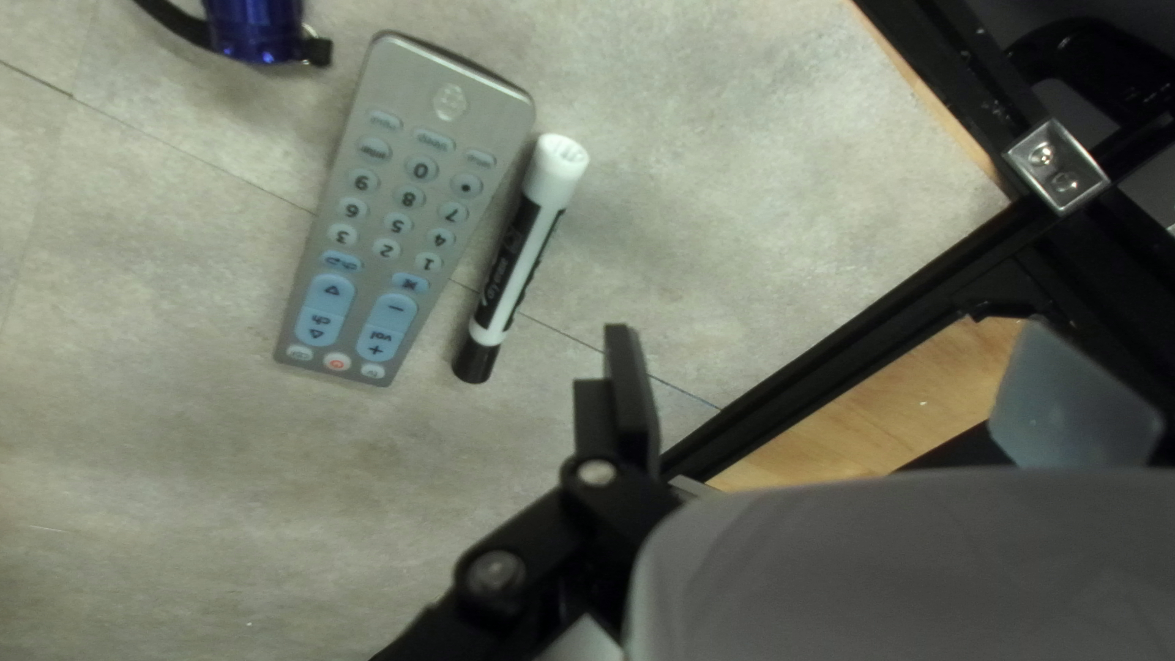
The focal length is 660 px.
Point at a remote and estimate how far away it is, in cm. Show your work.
Location: (438, 122)
Edge pixels: (323, 192), (468, 239)
Span in the image = sqrt((468 - 323)^2 + (239 - 192)^2) = 152 px
Real span: about 4.7 cm
Depth = focal length * real span / span in the image = 660 * 4.7 / 152 = 20.4 cm
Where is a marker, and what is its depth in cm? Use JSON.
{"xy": [557, 166], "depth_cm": 21.6}
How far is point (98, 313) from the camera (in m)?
0.266
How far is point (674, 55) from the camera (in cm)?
21.1
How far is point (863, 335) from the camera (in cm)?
30.1
